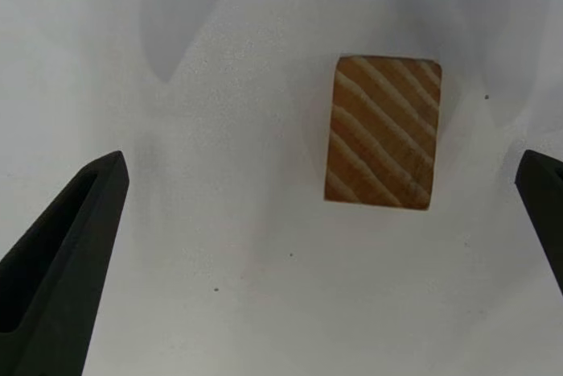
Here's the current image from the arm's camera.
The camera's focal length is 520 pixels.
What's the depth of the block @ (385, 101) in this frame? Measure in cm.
Around 12 centimeters.

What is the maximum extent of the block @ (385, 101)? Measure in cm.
It's 4 centimeters long.

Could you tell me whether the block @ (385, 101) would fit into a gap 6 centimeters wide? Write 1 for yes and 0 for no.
1

